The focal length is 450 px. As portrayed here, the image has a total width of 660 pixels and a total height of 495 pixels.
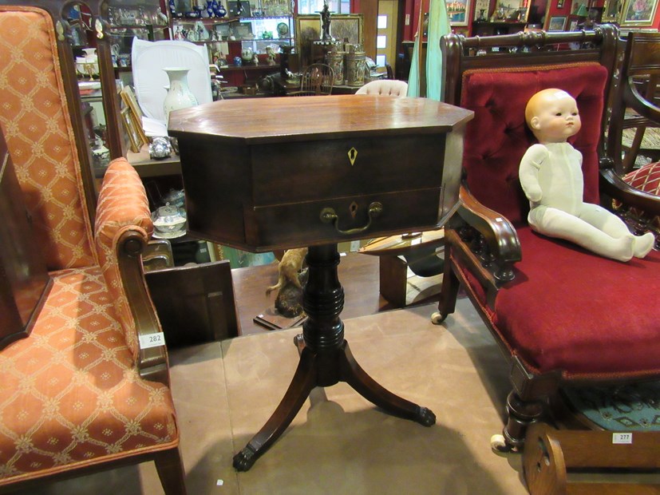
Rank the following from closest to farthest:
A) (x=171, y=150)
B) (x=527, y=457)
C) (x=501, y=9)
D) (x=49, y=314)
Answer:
(x=49, y=314) < (x=527, y=457) < (x=171, y=150) < (x=501, y=9)

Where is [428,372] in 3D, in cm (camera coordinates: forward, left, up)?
(148, -32, -41)

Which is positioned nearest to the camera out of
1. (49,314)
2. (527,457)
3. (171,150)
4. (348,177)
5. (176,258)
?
(348,177)

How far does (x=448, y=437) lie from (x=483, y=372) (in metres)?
0.30

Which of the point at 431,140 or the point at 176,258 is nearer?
the point at 431,140

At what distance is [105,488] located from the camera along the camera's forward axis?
1115 millimetres

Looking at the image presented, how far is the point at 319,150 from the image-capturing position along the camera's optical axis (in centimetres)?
76

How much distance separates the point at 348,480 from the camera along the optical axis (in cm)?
114

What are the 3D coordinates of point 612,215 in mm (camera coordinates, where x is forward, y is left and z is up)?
(1272, -790, 90)

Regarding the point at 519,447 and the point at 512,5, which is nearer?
the point at 519,447

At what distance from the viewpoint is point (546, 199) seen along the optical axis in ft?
4.26

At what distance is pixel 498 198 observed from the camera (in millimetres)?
1404

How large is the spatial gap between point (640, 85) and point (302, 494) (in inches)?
103

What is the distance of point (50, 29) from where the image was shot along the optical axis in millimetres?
1029

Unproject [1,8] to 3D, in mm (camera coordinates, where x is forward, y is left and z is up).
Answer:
(1008, 727, 530)

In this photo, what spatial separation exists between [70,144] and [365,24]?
4.48 m

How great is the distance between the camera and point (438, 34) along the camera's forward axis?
2293 millimetres

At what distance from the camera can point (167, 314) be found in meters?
1.50

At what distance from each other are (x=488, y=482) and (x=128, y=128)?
1.64 metres

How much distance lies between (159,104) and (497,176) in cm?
136

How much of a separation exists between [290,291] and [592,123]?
1.17 meters

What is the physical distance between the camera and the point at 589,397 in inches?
45.1

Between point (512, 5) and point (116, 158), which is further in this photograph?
point (512, 5)
